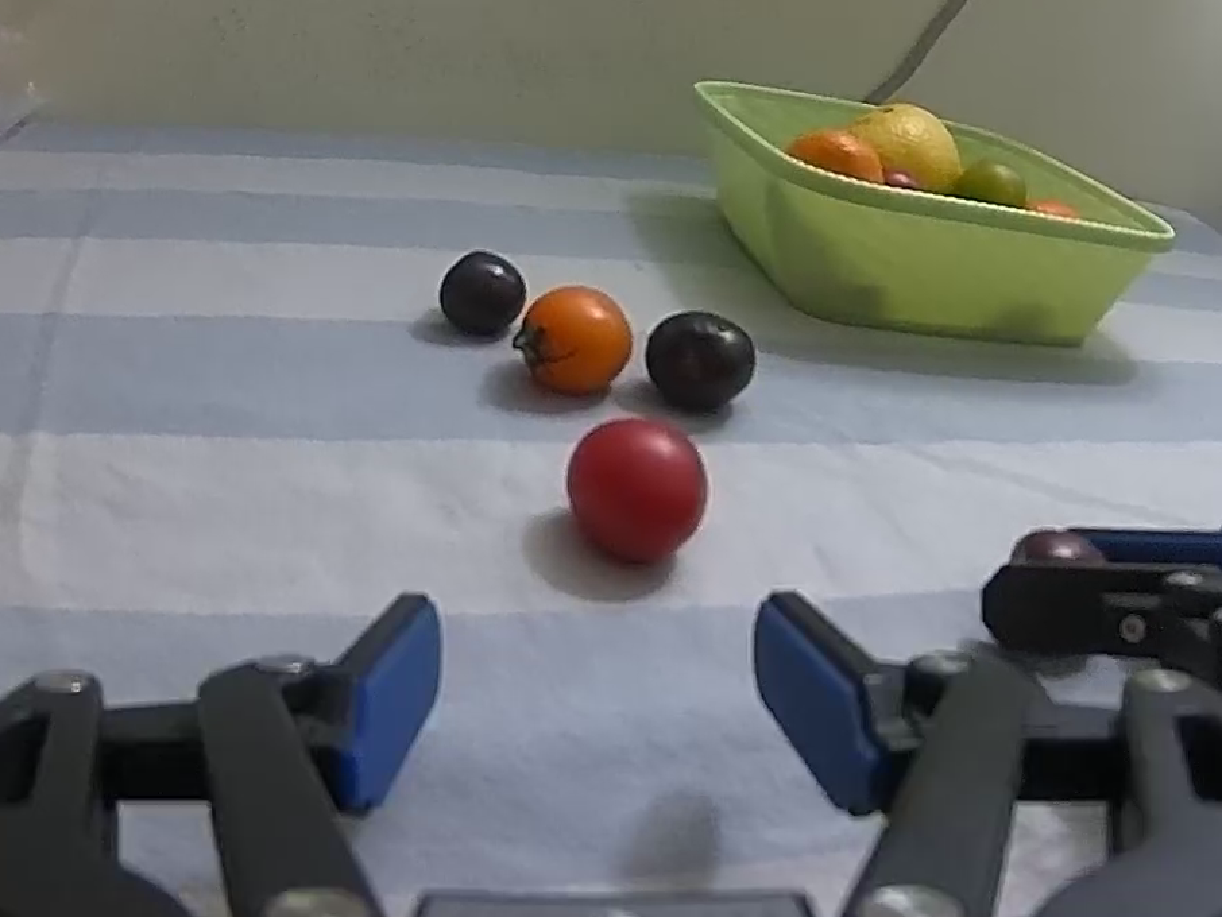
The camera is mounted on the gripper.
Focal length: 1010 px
Prompt: Going by the photo, to move the orange tomato seen at 577,341 to where the striped cloth seen at 135,409 is, would you go right or left?
Response: left

Prompt: Locate the red tomato seen at 638,482 first; is the striped cloth seen at 135,409 on its left or right side in the image?
Response: left

Prompt: Considering the gripper fingers open to 4cm, is the red tomato seen at 638,482 too wide to fit between them?
Response: nope

